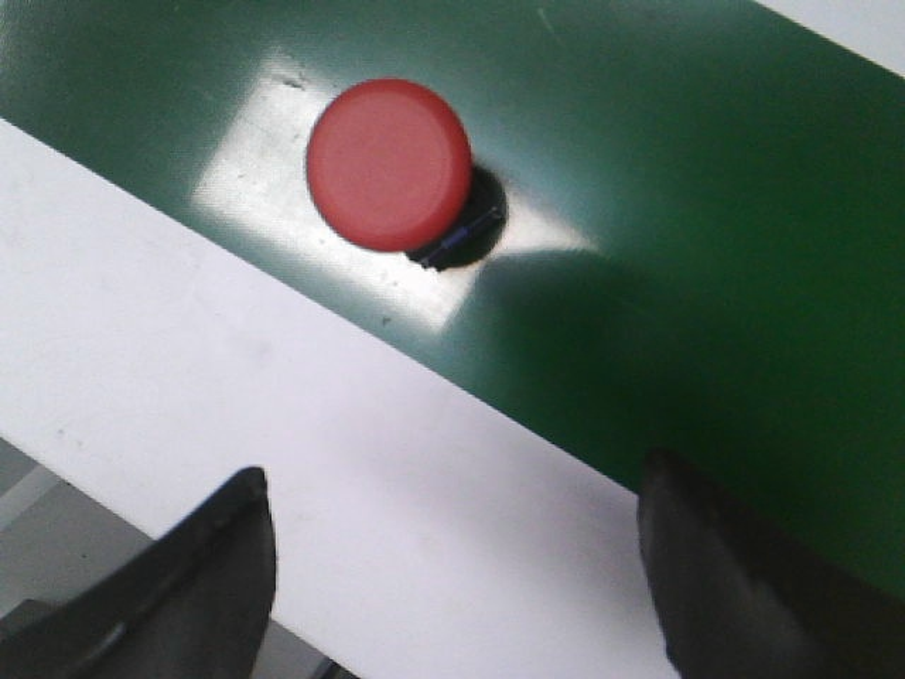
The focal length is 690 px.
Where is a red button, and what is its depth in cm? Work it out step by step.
Position in the image: (388, 147)
Edge pixels: (389, 79), (389, 249)
Apparent size = 249 - 79 = 170 px
Physical size ≈ 2.6 cm
Depth = focal length * physical size / apparent size = 690 * 2.6 / 170 = 10.6 cm
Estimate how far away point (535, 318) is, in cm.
22.2
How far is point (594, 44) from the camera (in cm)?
21.3
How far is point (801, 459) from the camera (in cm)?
21.5
